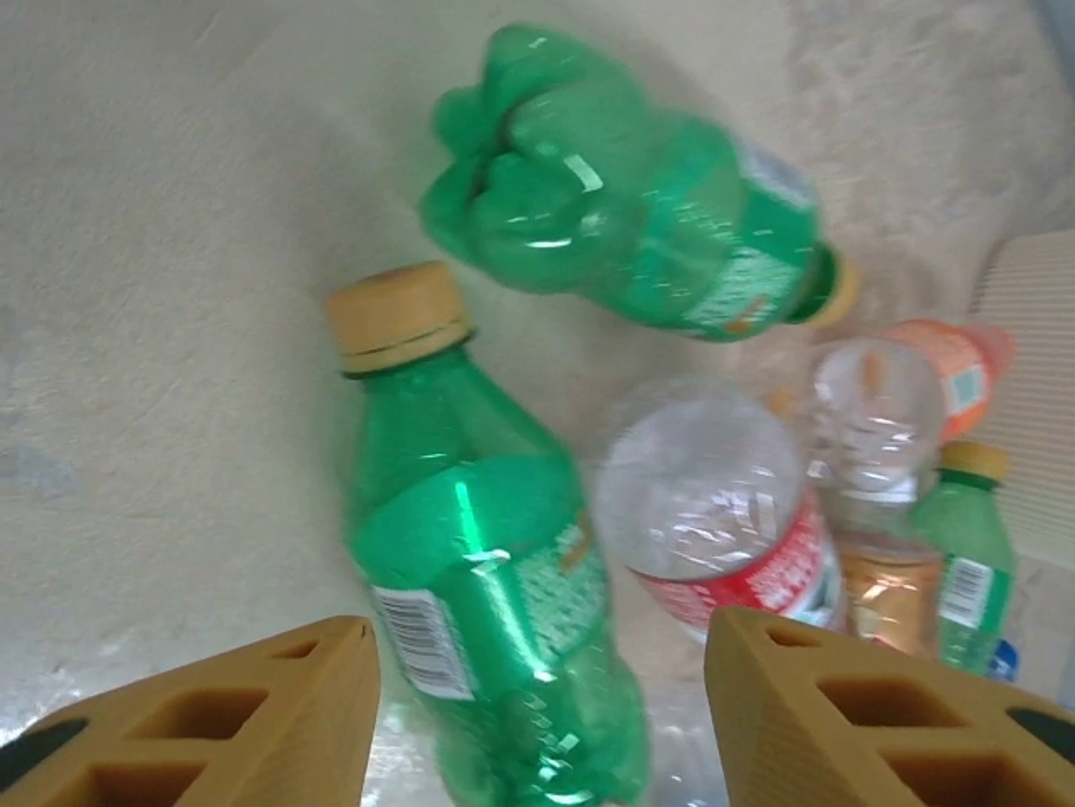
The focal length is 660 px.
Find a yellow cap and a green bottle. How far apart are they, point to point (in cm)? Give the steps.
Yellow cap: pixel (400, 315), depth ~ 13.9 cm
Green bottle: pixel (472, 545), depth ~ 14.1 cm
Offset in the image plane ~ 5.1 cm
Depth offset = 14.1 - 13.9 = 0.2 cm
Straight-line distance = sqrt(offset in the image plane**2 + depth offset**2) = sqrt(5.1**2 + 0.2**2) = 5.1 cm
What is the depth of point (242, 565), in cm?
16.7
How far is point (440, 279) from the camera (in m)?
0.144
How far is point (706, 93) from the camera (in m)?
0.244
